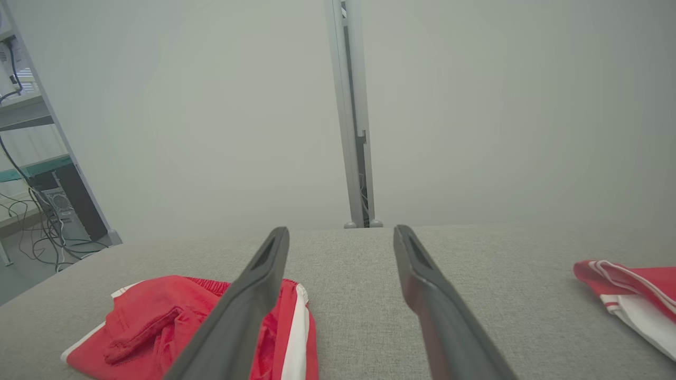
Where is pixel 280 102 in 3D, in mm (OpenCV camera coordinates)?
(-150, -223, 692)

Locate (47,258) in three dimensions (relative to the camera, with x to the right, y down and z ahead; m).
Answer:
(-1.563, 0.384, 1.331)

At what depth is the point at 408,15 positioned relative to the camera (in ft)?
1.869

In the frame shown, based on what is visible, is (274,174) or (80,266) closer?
(80,266)

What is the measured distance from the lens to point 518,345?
21.5 centimetres

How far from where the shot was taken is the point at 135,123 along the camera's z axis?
2.601ft

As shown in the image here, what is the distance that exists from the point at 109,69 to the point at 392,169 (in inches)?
34.19

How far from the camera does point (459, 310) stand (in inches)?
2.63

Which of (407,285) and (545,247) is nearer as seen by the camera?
(407,285)

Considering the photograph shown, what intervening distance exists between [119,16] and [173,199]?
0.541 m

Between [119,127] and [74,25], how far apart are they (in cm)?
30.6

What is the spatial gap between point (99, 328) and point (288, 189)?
1.766ft

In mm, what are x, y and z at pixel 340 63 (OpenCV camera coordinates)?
(8, -300, 635)

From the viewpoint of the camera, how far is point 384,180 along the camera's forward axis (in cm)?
72.3

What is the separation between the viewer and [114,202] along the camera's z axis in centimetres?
92.8

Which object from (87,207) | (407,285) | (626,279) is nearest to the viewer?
(407,285)

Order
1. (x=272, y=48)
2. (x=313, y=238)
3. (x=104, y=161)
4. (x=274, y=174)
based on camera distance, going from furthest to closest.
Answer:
1. (x=104, y=161)
2. (x=274, y=174)
3. (x=272, y=48)
4. (x=313, y=238)

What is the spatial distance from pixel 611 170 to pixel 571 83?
0.238m

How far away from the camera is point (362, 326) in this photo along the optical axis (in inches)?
9.99

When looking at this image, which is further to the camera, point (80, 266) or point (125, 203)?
point (125, 203)

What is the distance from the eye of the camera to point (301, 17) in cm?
61.1

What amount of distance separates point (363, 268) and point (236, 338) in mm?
296

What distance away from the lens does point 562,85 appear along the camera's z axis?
556mm
